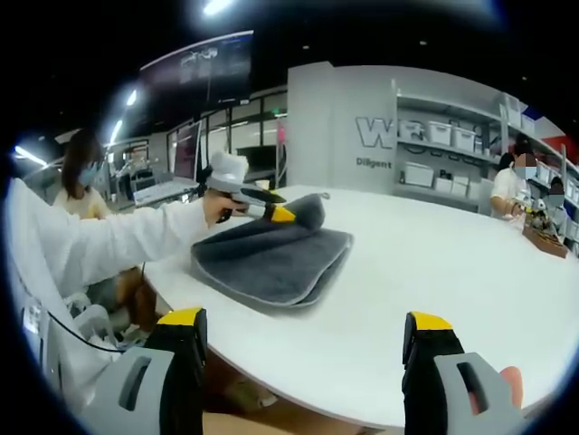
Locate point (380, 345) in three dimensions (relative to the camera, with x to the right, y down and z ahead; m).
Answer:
(0.105, 0.156, 0.199)

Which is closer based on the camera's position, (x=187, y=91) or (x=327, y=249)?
(x=327, y=249)

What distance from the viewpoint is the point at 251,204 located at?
36.4cm

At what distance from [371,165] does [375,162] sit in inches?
3.21

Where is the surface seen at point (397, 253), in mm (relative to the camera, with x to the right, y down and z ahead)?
(244, 67, 432)

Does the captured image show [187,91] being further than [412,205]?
No

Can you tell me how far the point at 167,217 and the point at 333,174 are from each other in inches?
110.49

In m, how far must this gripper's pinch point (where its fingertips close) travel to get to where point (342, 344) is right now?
0.132

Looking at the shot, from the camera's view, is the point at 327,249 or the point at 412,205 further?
the point at 412,205

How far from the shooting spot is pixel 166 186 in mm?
700

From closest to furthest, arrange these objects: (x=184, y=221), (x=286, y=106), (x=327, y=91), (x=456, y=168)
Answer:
(x=184, y=221), (x=456, y=168), (x=327, y=91), (x=286, y=106)

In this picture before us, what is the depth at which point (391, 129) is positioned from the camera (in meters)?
2.277

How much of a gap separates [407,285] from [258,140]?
4098 mm

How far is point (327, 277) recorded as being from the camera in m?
0.334

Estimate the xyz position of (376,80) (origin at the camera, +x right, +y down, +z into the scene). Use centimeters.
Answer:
(115.0, -218.4, 207.7)

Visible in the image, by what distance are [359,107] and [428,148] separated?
116.8 centimetres

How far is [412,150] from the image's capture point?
221.9 cm

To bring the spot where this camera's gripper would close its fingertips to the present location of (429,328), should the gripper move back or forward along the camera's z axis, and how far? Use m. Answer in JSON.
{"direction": "back", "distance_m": 0.050}

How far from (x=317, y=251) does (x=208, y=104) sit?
0.642m

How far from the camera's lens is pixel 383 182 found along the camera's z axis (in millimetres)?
2588

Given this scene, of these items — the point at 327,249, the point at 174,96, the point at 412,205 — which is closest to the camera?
the point at 327,249

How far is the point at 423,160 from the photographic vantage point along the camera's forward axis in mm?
2189

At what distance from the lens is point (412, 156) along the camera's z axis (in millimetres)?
2255

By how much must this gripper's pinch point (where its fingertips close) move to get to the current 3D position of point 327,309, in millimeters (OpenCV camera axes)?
(32, 72, 145)

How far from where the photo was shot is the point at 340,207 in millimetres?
811

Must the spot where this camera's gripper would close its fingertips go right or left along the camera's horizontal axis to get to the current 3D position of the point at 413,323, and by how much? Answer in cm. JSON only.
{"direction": "right", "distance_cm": 5.5}

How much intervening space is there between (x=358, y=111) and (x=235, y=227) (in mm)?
2790
